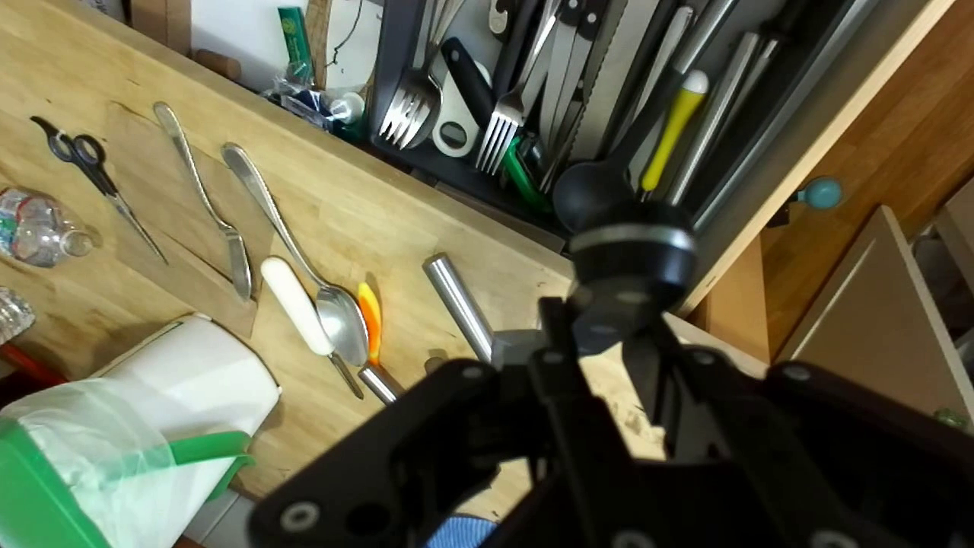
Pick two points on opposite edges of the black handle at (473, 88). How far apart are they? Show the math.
True size ≈ 8.2 cm
Edge pixels: (446, 40), (490, 118)
Apparent size = √((490 − 446)² + (118 − 40)²) = 90 px
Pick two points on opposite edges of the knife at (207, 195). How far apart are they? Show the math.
True size ≈ 17.7 cm
Edge pixels: (166, 104), (251, 290)
Apparent size = √((251 − 166)² + (290 − 104)²) = 205 px
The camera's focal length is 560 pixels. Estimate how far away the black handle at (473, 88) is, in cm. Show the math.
Depth = focal length × true size / apparent size = 560 × 8.2 / 90 = 51.0 cm
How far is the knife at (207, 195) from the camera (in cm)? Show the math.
Depth = focal length × true size / apparent size = 560 × 17.7 / 205 = 48.4 cm
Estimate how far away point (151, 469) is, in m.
0.466
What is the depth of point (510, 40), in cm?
50.9
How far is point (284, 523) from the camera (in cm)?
8.0
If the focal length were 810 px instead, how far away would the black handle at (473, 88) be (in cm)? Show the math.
Depth = focal length × true size / apparent size = 810 × 8.2 / 90 = 73.8 cm
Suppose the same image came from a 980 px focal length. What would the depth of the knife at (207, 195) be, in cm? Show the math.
Depth = focal length × true size / apparent size = 980 × 17.7 / 205 = 84.6 cm
